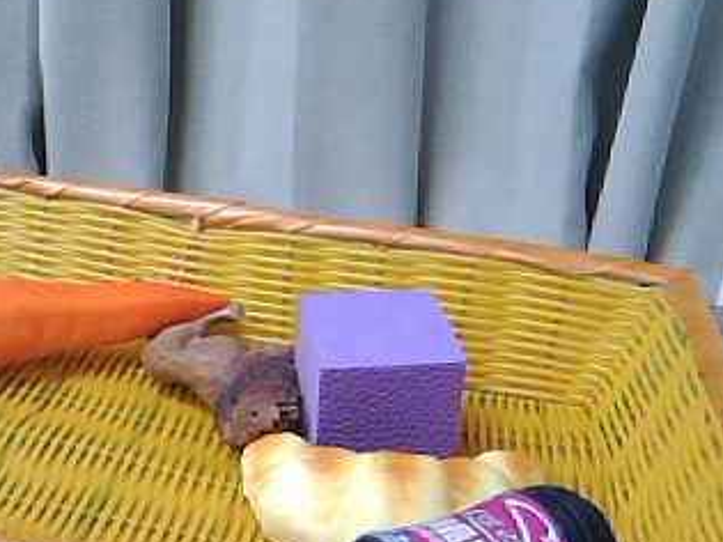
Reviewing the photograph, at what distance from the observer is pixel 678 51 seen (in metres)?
0.634

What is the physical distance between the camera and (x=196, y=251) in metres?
0.547

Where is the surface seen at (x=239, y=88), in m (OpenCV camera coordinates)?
(-0.075, -0.112, 0.698)

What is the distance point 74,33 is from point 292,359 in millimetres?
292

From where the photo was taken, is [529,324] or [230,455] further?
[529,324]

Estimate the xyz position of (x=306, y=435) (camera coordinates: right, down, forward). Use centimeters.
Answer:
(-2.3, 6.7, 45.7)

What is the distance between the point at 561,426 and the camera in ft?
1.671

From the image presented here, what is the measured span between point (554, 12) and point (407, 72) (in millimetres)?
89

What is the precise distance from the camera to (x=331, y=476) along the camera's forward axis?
1.295 feet

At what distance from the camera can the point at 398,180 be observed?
695 mm

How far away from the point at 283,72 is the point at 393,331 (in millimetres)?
269

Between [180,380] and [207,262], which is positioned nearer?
[180,380]

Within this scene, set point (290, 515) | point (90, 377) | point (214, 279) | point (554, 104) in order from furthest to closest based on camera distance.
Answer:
1. point (554, 104)
2. point (214, 279)
3. point (90, 377)
4. point (290, 515)

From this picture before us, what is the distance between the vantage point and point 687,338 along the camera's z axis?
46.5 centimetres

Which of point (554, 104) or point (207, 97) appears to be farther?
point (207, 97)

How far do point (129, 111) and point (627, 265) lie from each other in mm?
330

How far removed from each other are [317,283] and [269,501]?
16.0 centimetres

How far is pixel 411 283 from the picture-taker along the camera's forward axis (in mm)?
535

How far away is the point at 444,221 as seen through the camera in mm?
717

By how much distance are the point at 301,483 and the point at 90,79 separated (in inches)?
14.78

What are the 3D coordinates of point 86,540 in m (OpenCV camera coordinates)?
(-0.101, 0.098, 0.403)

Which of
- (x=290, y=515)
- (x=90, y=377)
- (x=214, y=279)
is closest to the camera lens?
(x=290, y=515)

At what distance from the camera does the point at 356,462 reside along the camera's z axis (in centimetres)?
39.9
